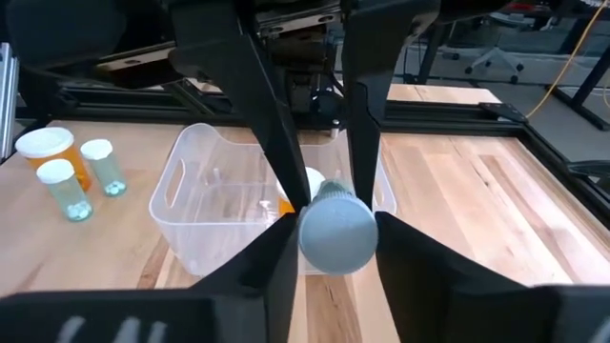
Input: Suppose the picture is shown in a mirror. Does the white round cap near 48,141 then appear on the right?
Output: Yes.
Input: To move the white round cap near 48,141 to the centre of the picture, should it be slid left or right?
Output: Right.
